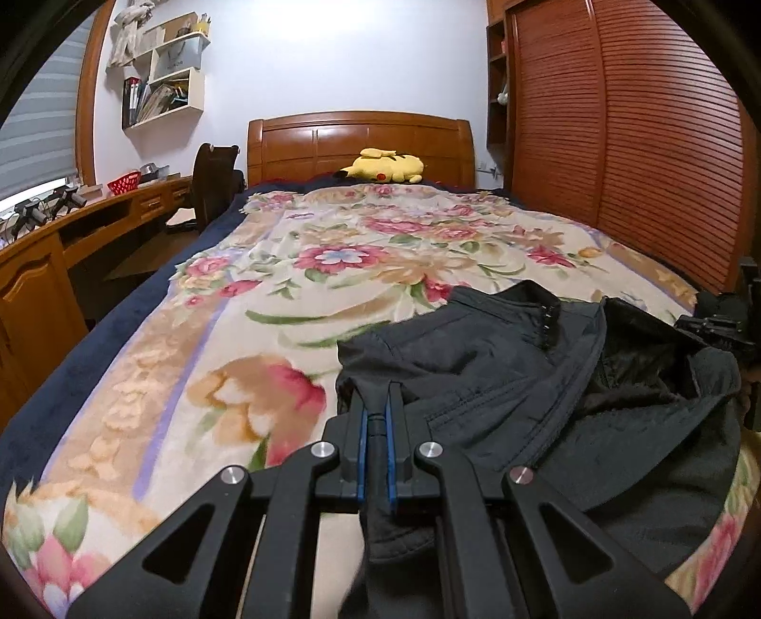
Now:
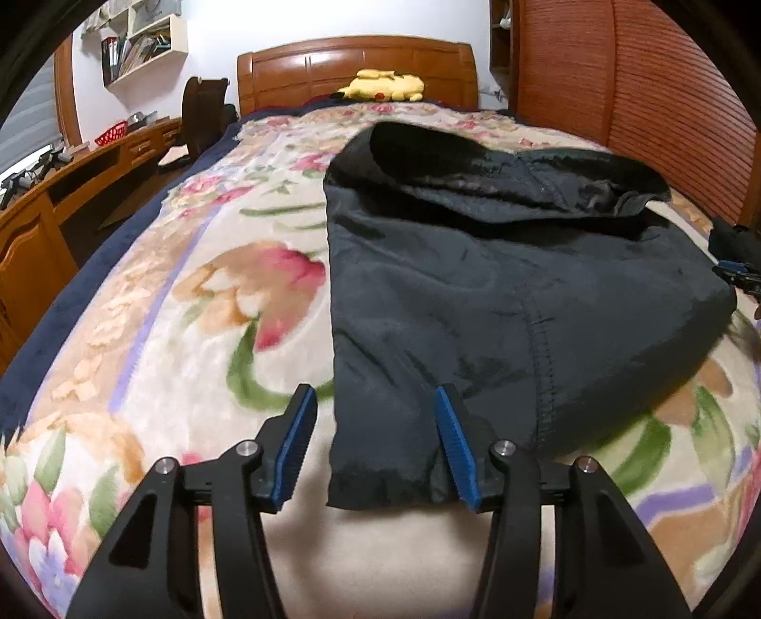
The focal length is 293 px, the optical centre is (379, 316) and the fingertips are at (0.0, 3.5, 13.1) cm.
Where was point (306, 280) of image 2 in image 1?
[308, 406]
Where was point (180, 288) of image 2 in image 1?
[194, 392]
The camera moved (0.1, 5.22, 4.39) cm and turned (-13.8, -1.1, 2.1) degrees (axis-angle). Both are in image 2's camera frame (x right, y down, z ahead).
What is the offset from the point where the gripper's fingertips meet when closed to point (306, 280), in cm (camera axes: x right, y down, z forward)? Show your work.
Match in image 1: (308, 406)
Lens distortion: too large to triangulate
Depth by eye ~ 24.4 cm
Right of the camera ~ -6.2 cm
Down from the camera ~ -3.1 cm
Offset = (right, down, depth) - fingertips = (-6.2, -3.1, 24.4) - (0.0, 3.5, 13.1) = (-6.2, -6.6, 11.3) cm
If I closed now, would that point be between the fingertips? no
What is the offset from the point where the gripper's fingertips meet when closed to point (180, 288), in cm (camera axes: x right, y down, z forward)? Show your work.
Match in image 1: (194, 392)
Lens distortion: too large to triangulate
Depth by eye ~ 24.7 cm
Right of the camera ~ -20.1 cm
Down from the camera ~ -2.8 cm
Offset = (right, down, depth) - fingertips = (-20.1, -2.8, 24.7) - (0.0, 3.5, 13.1) = (-20.1, -6.3, 11.6) cm
If I closed now, would that point be between the fingertips? no
